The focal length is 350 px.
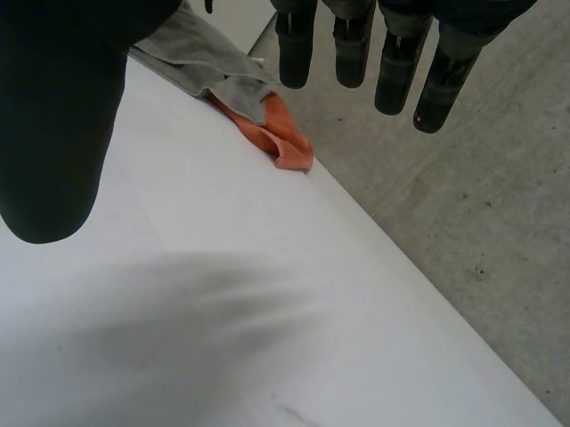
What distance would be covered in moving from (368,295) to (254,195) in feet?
0.567

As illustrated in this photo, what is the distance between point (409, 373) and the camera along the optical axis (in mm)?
326

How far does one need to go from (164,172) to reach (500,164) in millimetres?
562

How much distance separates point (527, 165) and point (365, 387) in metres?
0.507

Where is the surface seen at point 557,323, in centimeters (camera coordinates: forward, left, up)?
(53.6, -42.5, -17.4)

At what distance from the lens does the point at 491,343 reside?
0.583 m

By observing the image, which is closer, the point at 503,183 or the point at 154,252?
the point at 154,252

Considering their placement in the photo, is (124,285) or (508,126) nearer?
(124,285)

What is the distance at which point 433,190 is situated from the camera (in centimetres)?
66.0

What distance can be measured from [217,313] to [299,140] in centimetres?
50.8

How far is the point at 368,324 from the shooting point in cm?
34.7

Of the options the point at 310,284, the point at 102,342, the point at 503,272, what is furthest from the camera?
the point at 503,272

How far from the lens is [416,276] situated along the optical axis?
1.990 ft

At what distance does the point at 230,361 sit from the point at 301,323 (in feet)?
0.281

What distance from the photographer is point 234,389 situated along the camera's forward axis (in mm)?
191

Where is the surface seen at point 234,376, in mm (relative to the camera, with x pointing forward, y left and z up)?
(197, 27, -94)

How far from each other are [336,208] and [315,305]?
29.8 centimetres

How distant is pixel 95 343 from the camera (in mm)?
161

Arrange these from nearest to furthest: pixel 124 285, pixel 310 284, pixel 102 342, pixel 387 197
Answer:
1. pixel 102 342
2. pixel 124 285
3. pixel 310 284
4. pixel 387 197

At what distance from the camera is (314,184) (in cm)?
61.8

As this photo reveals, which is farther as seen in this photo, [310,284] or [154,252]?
[310,284]

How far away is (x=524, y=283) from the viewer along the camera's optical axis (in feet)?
1.853

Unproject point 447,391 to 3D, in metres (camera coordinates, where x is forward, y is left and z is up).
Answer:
(0.348, -0.166, -0.182)
